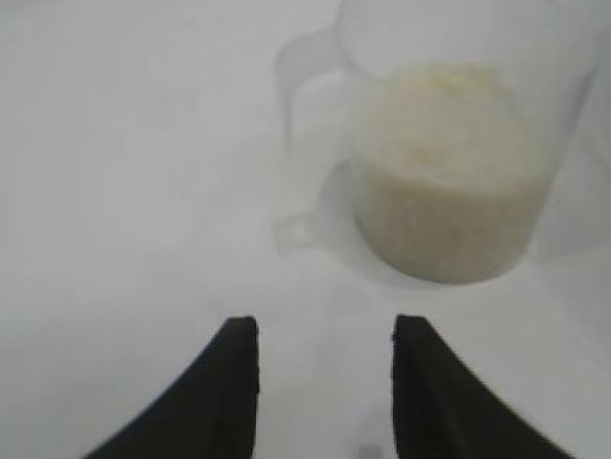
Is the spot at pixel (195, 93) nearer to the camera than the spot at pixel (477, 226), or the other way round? the spot at pixel (477, 226)
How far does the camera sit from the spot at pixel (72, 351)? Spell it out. twenty centimetres
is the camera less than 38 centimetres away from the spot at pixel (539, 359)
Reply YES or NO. YES
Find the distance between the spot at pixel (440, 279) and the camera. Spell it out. twenty-one centimetres
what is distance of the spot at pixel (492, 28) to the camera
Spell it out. twenty-one centimetres
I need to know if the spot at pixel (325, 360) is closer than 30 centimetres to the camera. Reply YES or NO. YES
